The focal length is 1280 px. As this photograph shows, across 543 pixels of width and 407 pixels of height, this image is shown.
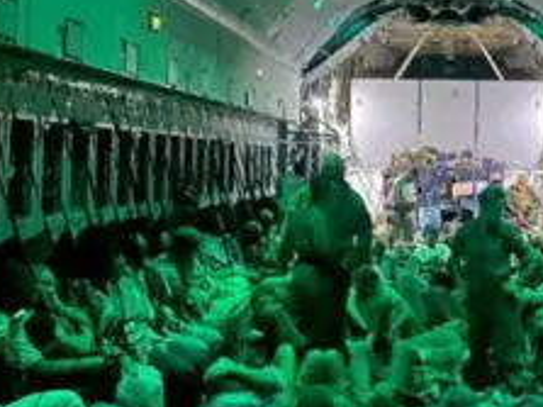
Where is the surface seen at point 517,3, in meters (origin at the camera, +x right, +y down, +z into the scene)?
(4.75, -3.88, 24.56)

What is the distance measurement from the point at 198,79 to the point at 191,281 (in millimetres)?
4612

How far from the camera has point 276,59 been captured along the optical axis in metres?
22.0

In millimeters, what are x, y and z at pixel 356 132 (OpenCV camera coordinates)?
(2062, -1707, 31024)

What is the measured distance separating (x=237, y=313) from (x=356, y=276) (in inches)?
60.7

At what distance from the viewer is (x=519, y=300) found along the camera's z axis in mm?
8980

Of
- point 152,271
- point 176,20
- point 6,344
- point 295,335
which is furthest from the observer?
point 176,20

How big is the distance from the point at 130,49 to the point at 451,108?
64.1ft

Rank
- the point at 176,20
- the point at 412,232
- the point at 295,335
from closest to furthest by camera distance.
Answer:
the point at 295,335
the point at 176,20
the point at 412,232

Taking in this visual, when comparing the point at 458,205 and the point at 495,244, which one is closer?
the point at 495,244

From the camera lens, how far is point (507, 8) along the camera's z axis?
2530cm

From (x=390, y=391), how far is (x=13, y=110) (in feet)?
13.0

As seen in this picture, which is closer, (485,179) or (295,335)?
(295,335)

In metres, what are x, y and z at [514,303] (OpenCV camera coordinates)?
(1.70, 0.70, 8.83)

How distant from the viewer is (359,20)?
26059 millimetres

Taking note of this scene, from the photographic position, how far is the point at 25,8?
8.81 m

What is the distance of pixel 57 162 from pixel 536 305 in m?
4.10

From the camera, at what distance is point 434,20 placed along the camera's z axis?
28528 mm

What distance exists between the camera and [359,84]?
3104 cm

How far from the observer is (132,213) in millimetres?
13235

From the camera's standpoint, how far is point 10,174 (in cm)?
954

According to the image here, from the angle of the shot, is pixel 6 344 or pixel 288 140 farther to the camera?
pixel 288 140

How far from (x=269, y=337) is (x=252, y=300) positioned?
0.70m
